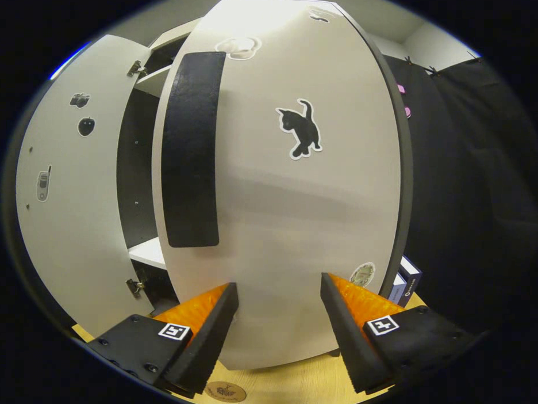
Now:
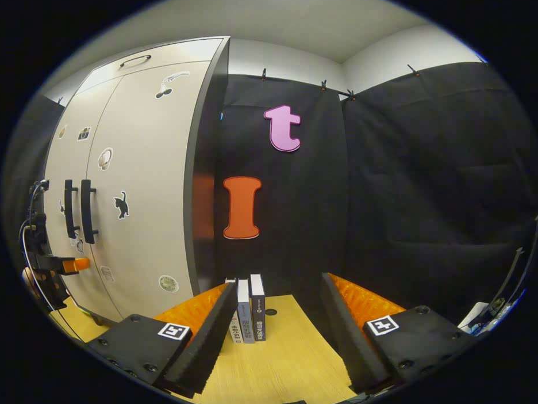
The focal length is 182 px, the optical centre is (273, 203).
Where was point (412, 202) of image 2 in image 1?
[510, 179]
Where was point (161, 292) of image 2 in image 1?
hidden
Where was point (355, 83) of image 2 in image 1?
[429, 59]
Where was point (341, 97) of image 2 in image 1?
[428, 73]
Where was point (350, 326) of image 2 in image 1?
on the gripper
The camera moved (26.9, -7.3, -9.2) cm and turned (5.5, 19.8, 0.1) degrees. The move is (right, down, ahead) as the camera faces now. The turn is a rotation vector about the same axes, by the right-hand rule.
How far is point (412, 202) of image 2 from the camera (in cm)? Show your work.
Same point in image 1: (510, 179)
Lens distortion: too large to triangulate
Depth ≈ 59.4 cm
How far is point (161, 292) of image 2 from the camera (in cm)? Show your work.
Same point in image 1: hidden, so can't triangulate
Depth ≈ 29.1 cm
